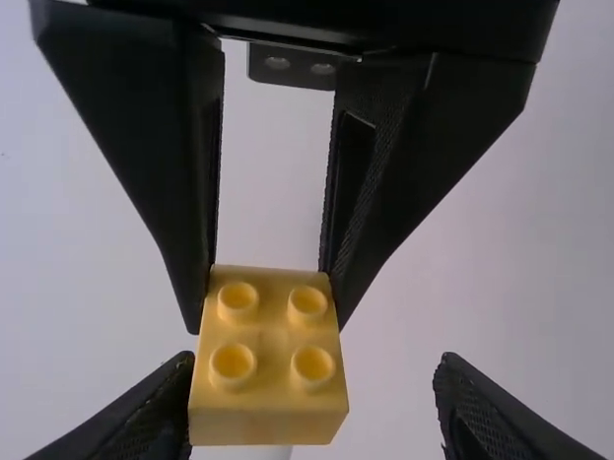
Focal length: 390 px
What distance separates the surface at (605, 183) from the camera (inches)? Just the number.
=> 7.5
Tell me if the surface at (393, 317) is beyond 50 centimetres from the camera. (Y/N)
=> N.
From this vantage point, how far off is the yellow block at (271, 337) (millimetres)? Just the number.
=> 83
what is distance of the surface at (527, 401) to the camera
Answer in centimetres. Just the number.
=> 20.3
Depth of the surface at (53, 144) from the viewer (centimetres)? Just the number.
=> 41.4
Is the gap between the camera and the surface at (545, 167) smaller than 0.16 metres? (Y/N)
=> N.
